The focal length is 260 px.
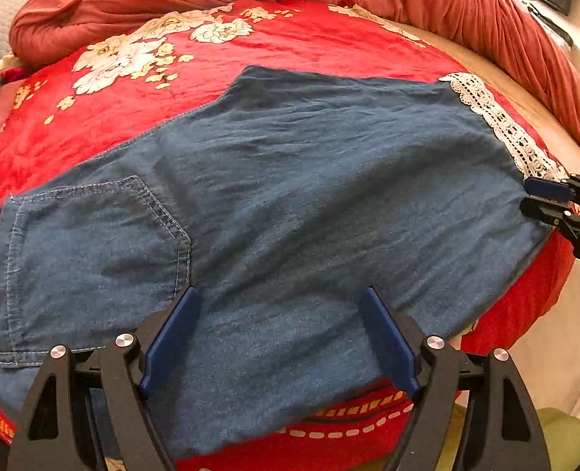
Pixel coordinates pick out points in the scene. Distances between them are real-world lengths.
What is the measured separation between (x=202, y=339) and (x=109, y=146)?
17.8 cm

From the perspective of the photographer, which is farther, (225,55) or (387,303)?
(225,55)

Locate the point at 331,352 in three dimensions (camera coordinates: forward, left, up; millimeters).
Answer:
(98, -18, -49)

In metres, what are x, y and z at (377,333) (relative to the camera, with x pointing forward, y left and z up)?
(0.093, -0.035, -0.039)

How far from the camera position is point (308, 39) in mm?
299

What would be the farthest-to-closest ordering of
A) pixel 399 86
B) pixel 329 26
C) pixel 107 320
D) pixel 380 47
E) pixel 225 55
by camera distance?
1. pixel 329 26
2. pixel 380 47
3. pixel 225 55
4. pixel 399 86
5. pixel 107 320

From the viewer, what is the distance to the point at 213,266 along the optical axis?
0.371 feet

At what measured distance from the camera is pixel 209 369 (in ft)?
0.295

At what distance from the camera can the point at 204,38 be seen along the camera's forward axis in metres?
0.287

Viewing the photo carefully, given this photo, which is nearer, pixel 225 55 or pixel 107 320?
pixel 107 320

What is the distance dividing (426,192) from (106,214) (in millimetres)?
186

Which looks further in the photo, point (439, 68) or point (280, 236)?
point (439, 68)

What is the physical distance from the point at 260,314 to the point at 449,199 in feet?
0.419

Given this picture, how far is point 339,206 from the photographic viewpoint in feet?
0.416

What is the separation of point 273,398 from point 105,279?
0.094 metres

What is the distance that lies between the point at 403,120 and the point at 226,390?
21.1 cm

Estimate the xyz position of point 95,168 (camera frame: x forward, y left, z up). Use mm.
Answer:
(132, 131, 44)

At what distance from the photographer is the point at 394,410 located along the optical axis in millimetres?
98

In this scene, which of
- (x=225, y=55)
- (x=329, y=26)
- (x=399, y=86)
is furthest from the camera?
(x=329, y=26)

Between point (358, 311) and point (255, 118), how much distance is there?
140 millimetres

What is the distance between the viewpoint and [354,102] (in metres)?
0.191

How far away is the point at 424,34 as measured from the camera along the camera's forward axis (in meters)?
0.438

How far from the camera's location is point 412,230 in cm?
12.2
